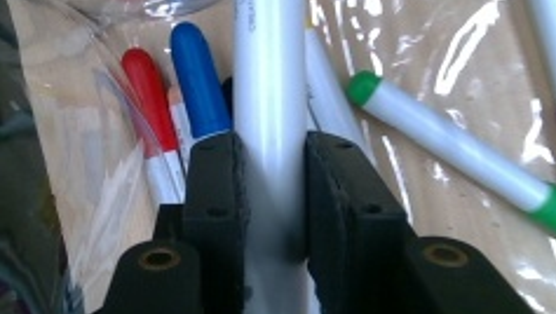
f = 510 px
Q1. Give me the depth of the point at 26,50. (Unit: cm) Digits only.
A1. 22.3

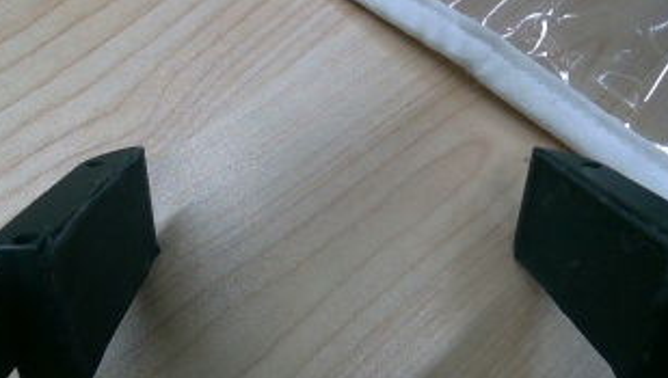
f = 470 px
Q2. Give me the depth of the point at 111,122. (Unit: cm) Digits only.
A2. 11.1

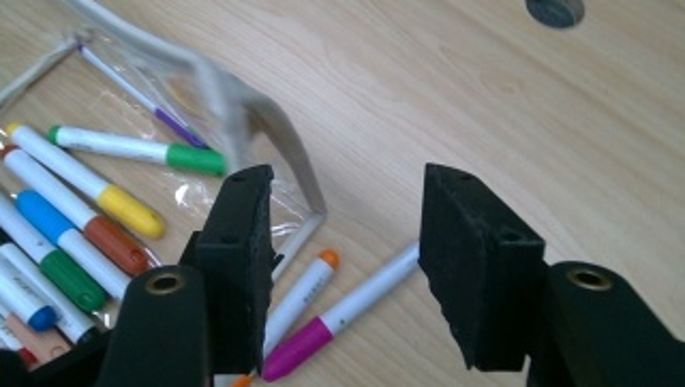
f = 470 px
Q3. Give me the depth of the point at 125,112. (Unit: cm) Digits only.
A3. 33.0

